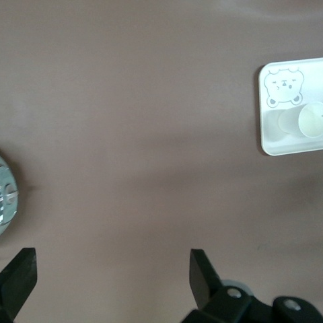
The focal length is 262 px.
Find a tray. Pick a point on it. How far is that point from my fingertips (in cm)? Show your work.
Where the fingertips would meet: at (113, 263), depth: about 16.4 cm
Tray: at (275, 138), depth: about 64.3 cm
Forward = object depth - fingertip depth = 64.3 - 16.4 = 47.9 cm
Right of the fingertips: about 37.3 cm
Down from the fingertips: about -12.7 cm
Straight-line distance = sqrt(forward^2 + right^2 + down^2) = sqrt(47.9^2 + 37.3^2 + (-12.7)^2) = 62.0 cm
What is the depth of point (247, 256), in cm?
68.2
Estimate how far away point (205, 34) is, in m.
0.597
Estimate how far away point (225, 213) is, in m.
0.660
